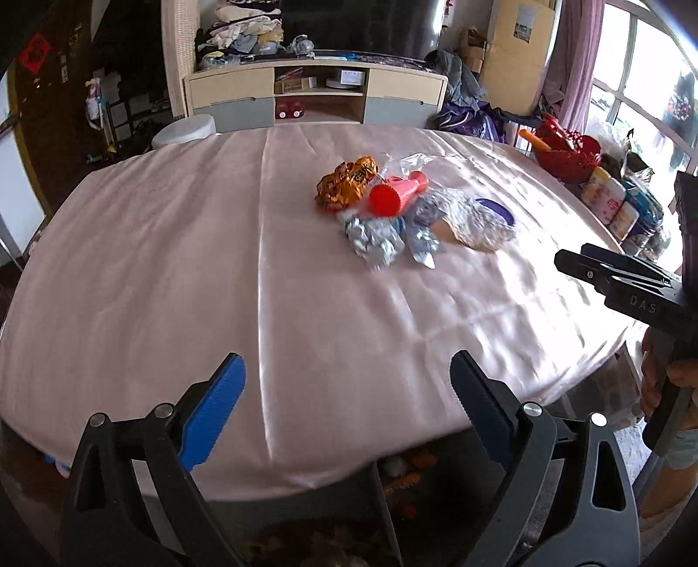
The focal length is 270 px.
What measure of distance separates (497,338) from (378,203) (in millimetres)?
170

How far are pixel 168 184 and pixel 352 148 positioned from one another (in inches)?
11.17

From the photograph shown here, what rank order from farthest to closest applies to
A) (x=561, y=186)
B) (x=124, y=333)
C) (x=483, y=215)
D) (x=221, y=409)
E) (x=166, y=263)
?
(x=561, y=186)
(x=483, y=215)
(x=166, y=263)
(x=124, y=333)
(x=221, y=409)

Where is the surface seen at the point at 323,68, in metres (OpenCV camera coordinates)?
(-0.147, -1.201, 1.164)

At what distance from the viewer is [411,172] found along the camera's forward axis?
1.033 ft

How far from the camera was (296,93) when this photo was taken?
1182 millimetres

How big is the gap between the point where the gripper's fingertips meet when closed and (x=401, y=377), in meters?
0.060

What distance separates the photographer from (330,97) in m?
1.345

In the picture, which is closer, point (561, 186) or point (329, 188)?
point (329, 188)

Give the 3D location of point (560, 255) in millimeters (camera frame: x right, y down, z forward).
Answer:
(163, -19, 161)

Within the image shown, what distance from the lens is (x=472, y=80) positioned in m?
1.237

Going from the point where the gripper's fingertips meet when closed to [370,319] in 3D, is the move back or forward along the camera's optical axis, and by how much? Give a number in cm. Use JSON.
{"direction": "forward", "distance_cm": 6.6}

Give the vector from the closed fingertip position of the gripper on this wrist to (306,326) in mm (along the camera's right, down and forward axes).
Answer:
(-31, -3, 57)

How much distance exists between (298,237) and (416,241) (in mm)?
109

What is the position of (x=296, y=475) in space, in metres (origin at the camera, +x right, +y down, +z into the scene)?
(-0.031, 0.115, 0.125)

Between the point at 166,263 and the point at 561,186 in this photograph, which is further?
the point at 561,186

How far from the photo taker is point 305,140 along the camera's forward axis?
39.5cm

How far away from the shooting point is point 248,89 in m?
1.058

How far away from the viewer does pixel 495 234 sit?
0.266 meters

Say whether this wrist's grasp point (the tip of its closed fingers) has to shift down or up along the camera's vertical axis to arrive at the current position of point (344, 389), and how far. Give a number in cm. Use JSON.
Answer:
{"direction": "down", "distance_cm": 3.5}

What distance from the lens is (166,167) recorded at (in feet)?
1.078

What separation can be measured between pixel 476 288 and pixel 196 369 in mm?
238

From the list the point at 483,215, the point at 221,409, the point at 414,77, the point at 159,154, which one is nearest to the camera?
the point at 221,409

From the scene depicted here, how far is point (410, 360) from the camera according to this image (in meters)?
0.178

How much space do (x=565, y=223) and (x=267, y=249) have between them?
1.499ft

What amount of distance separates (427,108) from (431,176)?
134.8cm

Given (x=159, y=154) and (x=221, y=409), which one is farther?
(x=159, y=154)
